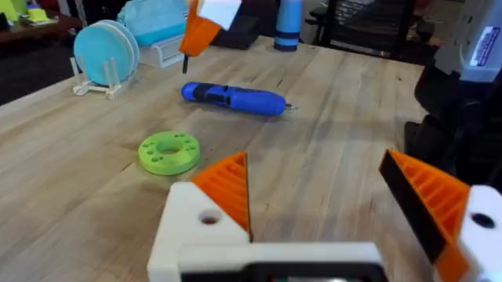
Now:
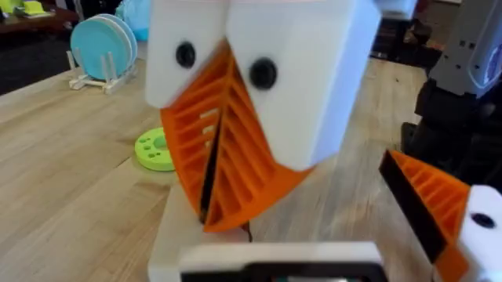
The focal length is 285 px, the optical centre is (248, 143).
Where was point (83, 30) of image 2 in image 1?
[86, 36]
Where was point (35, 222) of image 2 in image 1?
[42, 227]
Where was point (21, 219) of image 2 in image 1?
[28, 225]
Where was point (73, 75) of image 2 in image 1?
[77, 81]
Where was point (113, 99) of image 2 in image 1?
[116, 105]
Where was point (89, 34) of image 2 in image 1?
[92, 40]
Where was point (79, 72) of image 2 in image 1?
[83, 78]
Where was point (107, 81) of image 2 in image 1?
[110, 86]
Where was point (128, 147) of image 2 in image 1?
[131, 152]
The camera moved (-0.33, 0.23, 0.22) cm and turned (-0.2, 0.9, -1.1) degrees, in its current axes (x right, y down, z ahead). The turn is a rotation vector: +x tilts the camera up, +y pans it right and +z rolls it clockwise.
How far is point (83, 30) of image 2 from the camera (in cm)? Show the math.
Same point in image 1: (86, 36)
Lens distortion: small
Without the rotation = (86, 36) rotated by (0.2, -0.9, 1.1) degrees = (82, 31)
Disparity in x = 82 − 83 = -1 px, too small to triangulate
Depth by eye ≈ 55.8 cm
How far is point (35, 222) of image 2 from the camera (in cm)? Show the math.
Same point in image 1: (42, 227)
Lens distortion: small
Without the rotation = (42, 227) rotated by (0.2, -0.9, 1.1) degrees = (34, 223)
Disparity in x = 34 − 35 = -1 px, too small to triangulate
Depth by eye ≈ 32.3 cm
